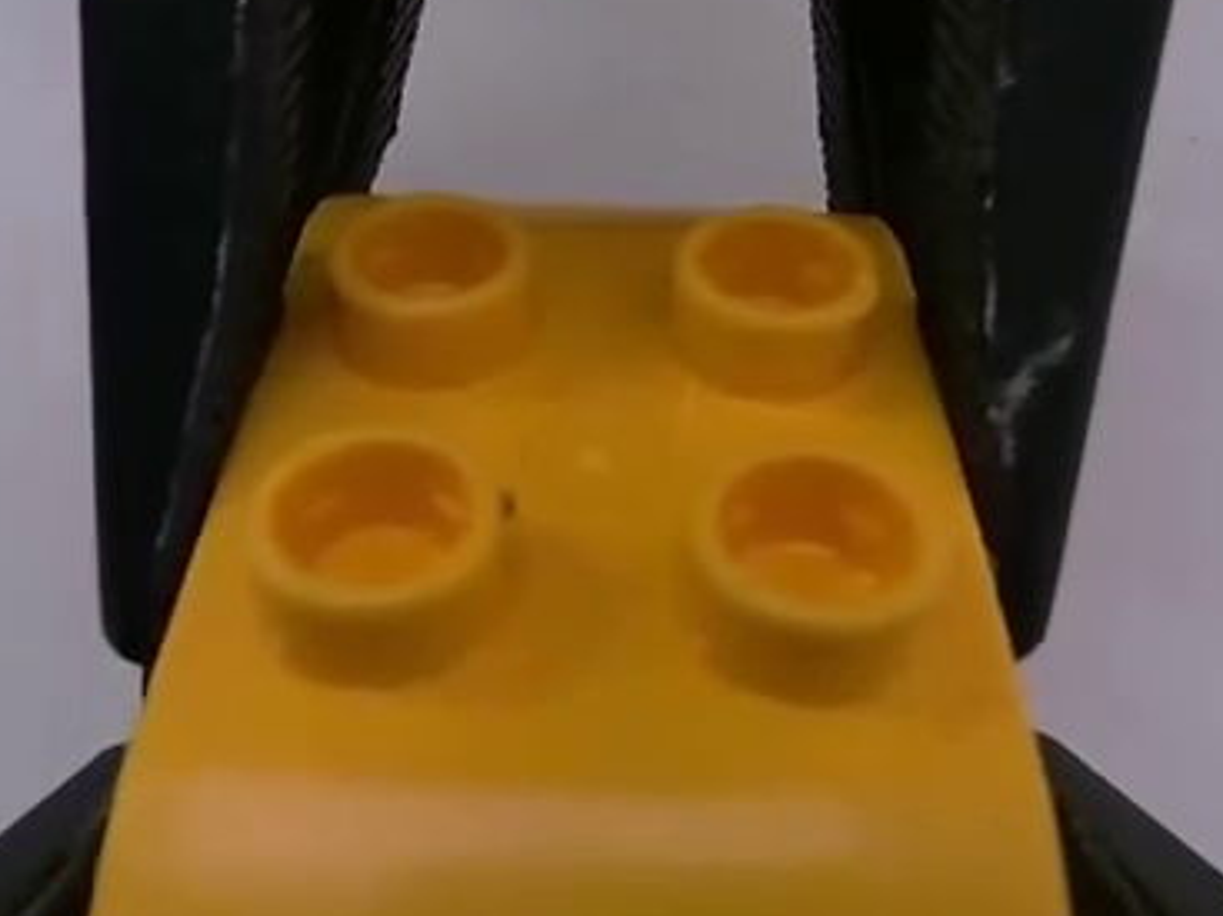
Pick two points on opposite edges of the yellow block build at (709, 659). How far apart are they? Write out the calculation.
Physical size ≈ 3.4 cm
Edge pixels: (161, 659), (1008, 659)
Size in the image = 1008 - 161 = 847 px
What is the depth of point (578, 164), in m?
0.18
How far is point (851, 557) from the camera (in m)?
0.06
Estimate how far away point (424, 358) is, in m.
0.06
